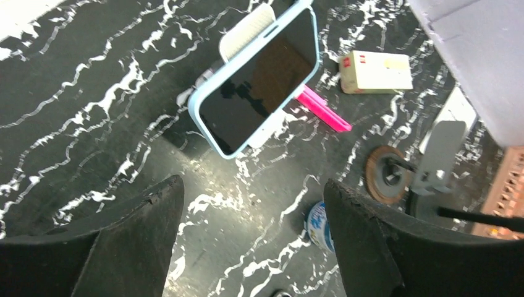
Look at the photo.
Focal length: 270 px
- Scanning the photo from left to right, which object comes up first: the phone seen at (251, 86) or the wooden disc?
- the phone
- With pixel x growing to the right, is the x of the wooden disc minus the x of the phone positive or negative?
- positive
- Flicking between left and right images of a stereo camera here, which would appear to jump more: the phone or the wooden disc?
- the phone
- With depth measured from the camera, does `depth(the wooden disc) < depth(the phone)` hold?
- no
